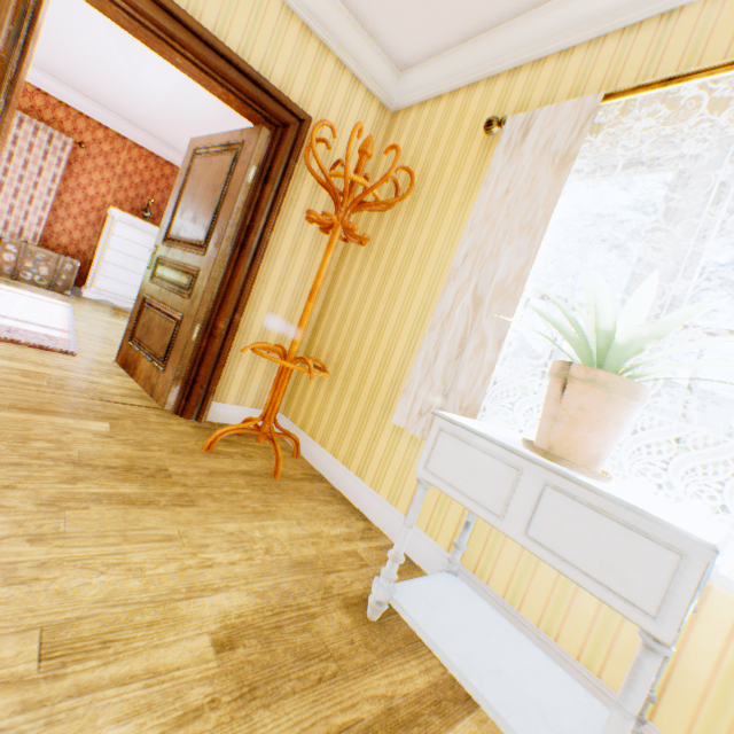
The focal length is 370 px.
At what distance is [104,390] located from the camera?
2.75 m

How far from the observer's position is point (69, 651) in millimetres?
940

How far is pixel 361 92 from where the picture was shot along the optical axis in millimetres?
2975

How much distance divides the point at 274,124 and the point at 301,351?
5.72 feet

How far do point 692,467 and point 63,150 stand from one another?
74.4m

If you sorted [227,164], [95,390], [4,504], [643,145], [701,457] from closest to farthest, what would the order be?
[4,504] < [643,145] < [95,390] < [227,164] < [701,457]

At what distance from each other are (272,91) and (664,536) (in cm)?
311

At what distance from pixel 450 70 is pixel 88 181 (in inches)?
263

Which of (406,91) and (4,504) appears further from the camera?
(406,91)

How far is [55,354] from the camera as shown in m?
3.12

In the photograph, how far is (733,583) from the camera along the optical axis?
1213 millimetres

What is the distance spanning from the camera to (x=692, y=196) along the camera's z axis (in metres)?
1.54

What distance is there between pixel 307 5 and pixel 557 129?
6.53ft

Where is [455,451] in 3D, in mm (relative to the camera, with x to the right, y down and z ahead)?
(309, 293, 1275)

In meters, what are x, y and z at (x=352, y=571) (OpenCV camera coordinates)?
(-0.07, 0.95, 1.70)

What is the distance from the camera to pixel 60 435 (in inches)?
75.7

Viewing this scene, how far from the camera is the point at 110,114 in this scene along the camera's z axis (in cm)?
622

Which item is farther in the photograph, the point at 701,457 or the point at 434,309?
the point at 701,457

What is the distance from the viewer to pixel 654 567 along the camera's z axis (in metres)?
0.84

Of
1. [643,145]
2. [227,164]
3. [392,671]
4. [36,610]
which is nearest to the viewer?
[36,610]

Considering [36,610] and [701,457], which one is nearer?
[36,610]

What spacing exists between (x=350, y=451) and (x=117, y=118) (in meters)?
7.39

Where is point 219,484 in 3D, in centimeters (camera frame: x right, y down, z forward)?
(-81, 65, 203)
